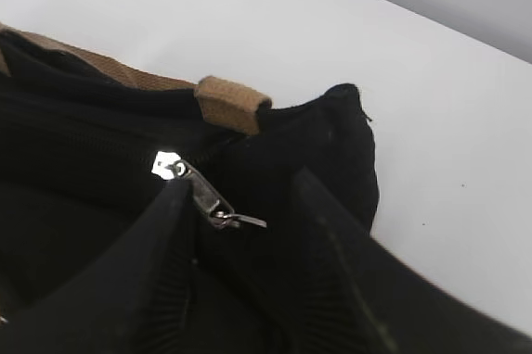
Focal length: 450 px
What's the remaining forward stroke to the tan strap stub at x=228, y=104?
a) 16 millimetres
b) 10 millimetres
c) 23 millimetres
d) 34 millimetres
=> d
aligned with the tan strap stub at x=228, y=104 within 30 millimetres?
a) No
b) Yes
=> b
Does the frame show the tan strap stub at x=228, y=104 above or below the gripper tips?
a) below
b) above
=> b
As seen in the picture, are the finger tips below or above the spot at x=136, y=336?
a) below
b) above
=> b
